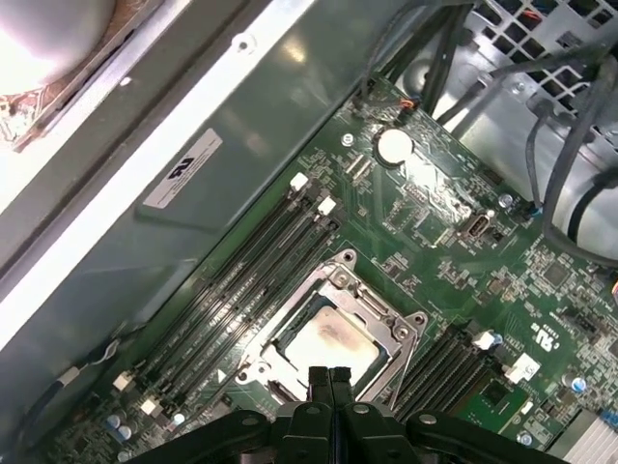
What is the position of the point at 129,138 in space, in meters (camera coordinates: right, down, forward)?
(-0.037, -0.020, 0.079)

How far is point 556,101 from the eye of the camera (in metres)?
0.24

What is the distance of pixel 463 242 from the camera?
227mm

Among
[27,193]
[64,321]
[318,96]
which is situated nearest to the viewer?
[27,193]

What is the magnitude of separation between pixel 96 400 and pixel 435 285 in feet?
0.70

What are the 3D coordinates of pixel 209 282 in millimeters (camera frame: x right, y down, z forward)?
(-57, 27, 225)

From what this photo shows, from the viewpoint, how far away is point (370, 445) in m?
0.09

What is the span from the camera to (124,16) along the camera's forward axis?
0.25m

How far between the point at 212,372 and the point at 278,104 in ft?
0.52

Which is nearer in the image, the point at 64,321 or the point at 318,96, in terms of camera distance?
the point at 64,321

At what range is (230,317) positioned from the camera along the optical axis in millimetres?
225

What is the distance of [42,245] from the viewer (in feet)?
0.26

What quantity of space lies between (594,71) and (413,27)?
105mm

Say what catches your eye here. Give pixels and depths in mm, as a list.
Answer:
- cpu cover [381,310]: 220 mm

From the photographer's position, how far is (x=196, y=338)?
0.738ft

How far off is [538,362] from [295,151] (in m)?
0.19

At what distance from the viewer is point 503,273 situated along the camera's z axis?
227mm

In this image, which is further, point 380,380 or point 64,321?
point 380,380
